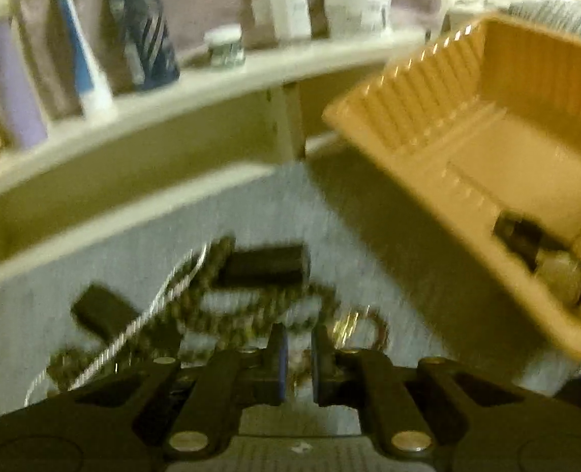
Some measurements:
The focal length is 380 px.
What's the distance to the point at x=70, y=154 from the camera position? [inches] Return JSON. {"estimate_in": 9.4}
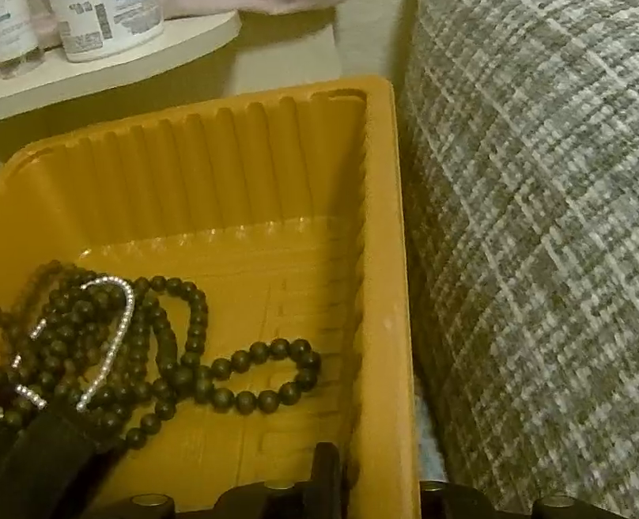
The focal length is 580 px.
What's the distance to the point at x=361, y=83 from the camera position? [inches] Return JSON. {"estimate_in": 9.9}
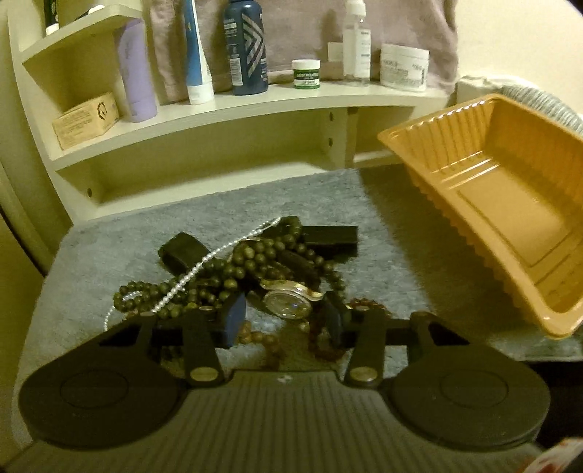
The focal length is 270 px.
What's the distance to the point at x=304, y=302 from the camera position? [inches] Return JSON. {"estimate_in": 5.9}
